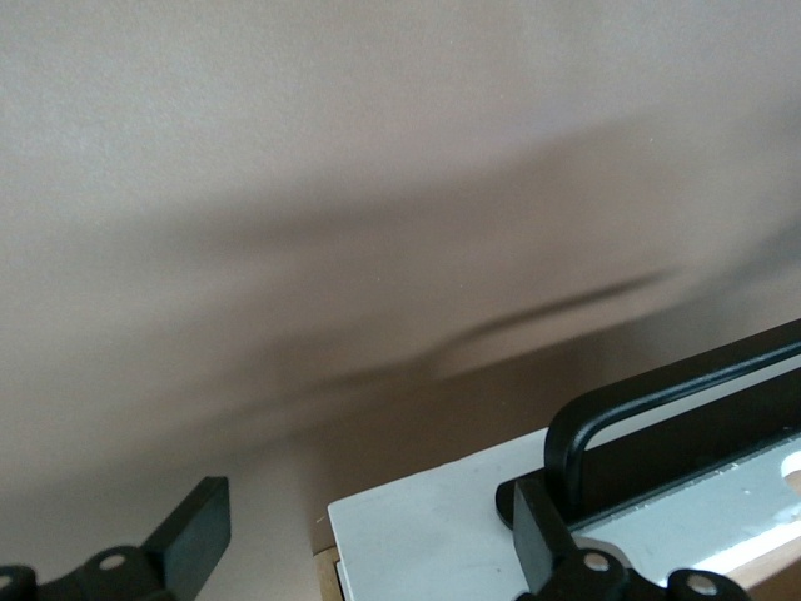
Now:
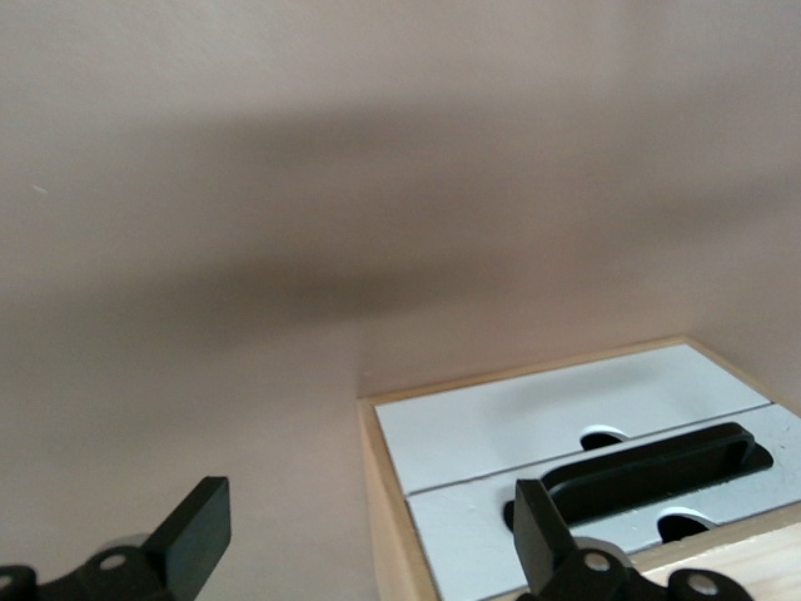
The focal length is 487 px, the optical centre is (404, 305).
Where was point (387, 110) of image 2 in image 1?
[282, 202]
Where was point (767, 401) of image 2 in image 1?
out of view
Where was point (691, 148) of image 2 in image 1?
[669, 186]
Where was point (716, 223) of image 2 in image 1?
[718, 266]
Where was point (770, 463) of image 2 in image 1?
out of view
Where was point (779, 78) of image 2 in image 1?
[751, 94]
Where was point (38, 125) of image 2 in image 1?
out of view
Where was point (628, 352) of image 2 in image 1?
hidden
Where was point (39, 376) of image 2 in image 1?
out of view
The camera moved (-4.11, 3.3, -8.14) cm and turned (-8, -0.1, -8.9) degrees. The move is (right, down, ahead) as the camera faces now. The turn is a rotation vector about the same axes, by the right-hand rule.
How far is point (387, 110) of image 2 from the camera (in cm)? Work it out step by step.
In image 1: (282, 202)
Lens distortion: small
Corrected for the turn = (282, 202) rotated by (8, 0.1, 8.9) degrees = (301, 110)
Shift in x = 301 - 387 = -86 px
Pixels from centre = 301 - 404 = -103 px
Depth = (focal length * move right - pixels from centre * move ahead) / shift = (487 * (-4.11) - (-103) * (-8.14)) / (-86) = (-2001.57 - 838.42) / (-86) = -2839.99 / (-86) = 33.0 cm
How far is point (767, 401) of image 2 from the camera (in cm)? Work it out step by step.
In image 1: out of view, so can't triangulate
Depth by eye ~ 40.5 cm
